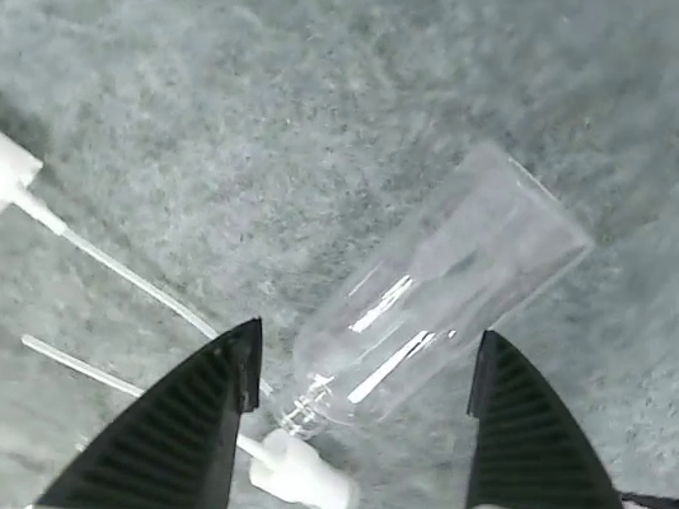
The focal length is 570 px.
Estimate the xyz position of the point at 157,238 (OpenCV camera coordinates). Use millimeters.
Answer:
(-64, -6, 199)

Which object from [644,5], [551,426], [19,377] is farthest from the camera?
[19,377]

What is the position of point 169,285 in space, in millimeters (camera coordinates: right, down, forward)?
(-62, 11, 207)

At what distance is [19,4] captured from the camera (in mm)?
166

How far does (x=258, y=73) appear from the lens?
173mm

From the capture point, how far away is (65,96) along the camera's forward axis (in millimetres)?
178

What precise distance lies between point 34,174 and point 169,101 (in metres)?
0.053

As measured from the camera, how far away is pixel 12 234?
0.653ft

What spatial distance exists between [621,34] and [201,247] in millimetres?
146

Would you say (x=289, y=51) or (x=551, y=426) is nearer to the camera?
(x=551, y=426)

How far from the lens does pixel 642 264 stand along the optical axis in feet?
0.648

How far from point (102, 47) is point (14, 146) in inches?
1.67

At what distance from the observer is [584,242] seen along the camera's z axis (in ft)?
0.636

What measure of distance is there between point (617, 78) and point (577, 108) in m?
0.013

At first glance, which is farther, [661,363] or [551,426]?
[661,363]

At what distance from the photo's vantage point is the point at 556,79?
171mm

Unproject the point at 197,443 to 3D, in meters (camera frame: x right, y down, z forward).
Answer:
(-0.024, 0.032, 0.098)

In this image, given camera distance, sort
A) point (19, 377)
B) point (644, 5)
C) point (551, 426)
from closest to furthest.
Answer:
1. point (551, 426)
2. point (644, 5)
3. point (19, 377)

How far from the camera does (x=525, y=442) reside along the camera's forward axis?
95 millimetres

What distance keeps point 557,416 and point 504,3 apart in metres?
0.118

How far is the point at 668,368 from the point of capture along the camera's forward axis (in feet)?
0.708

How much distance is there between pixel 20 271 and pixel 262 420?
0.107 metres

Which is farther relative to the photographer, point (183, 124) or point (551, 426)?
point (183, 124)
